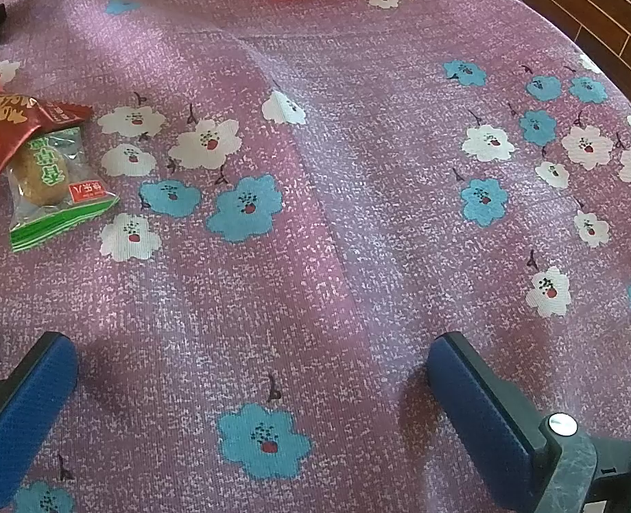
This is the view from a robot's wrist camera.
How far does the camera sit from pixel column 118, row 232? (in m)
approximately 0.127m
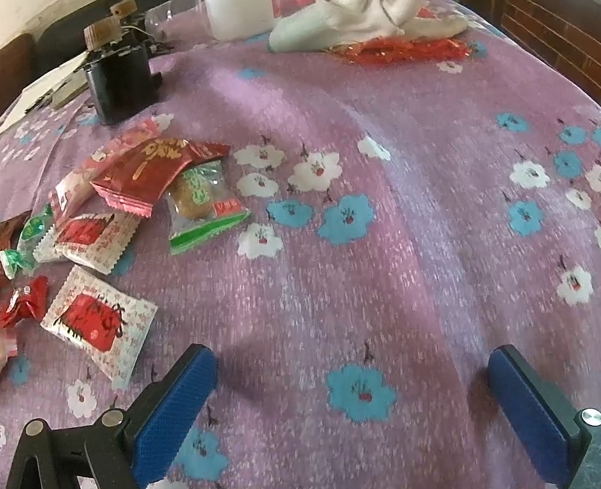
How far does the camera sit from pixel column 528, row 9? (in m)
approximately 0.625m
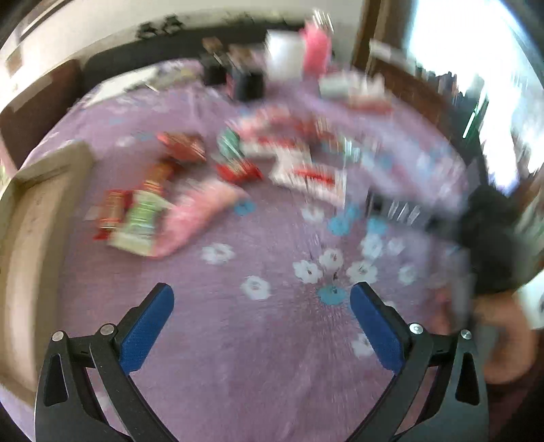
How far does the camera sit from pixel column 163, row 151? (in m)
approximately 0.223m
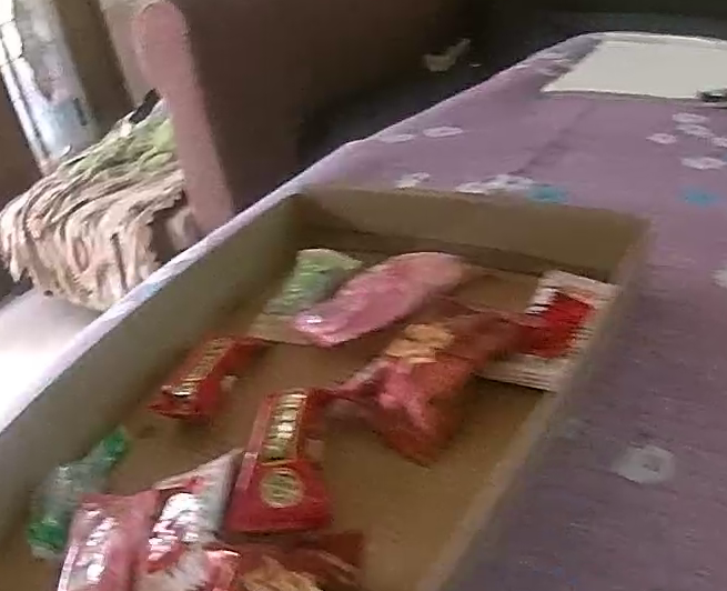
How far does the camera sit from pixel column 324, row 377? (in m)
approximately 0.284m
